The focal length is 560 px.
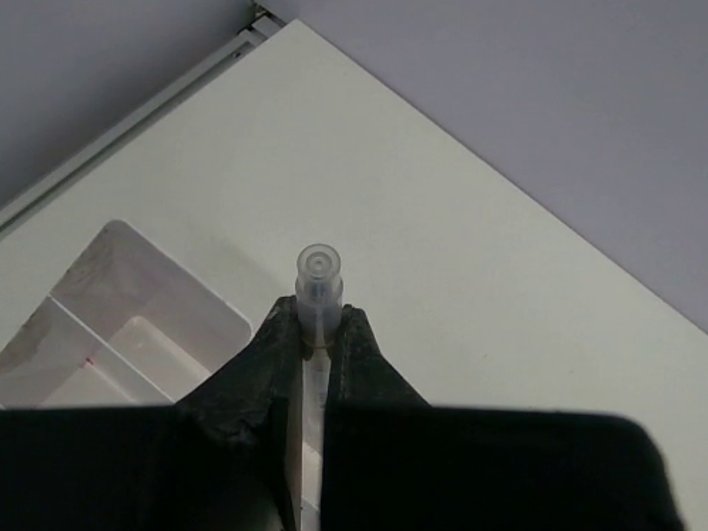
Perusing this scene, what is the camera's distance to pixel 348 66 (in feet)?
1.779

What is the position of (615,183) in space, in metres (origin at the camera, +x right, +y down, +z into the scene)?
(0.222, -0.069, 0.473)

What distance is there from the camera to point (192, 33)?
51.5 centimetres

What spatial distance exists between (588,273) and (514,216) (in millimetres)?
86

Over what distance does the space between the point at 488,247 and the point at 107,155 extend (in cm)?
33.3

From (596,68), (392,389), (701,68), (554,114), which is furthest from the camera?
(554,114)

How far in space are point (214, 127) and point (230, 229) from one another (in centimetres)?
9.8

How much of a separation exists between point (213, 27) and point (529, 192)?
0.346 meters

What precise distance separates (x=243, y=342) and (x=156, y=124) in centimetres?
25.6

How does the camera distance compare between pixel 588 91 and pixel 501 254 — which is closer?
pixel 588 91

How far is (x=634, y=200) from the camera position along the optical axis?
0.472 m

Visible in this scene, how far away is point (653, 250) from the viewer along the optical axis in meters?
0.498

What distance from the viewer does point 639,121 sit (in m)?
0.421

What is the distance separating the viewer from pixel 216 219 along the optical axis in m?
0.436

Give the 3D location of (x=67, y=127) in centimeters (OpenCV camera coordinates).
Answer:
(-23.4, -11.3, 44.8)

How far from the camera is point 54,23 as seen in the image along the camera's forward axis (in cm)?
37.0

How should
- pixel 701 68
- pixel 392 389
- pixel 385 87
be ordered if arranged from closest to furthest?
pixel 392 389 < pixel 701 68 < pixel 385 87

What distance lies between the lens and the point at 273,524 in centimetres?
6.9

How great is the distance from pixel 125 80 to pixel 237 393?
0.465m

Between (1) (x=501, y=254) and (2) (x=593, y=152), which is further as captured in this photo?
(1) (x=501, y=254)

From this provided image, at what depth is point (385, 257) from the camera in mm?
464

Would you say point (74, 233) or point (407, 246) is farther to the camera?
point (407, 246)

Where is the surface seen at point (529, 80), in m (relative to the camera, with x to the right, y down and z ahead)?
(0.143, -0.151, 0.452)
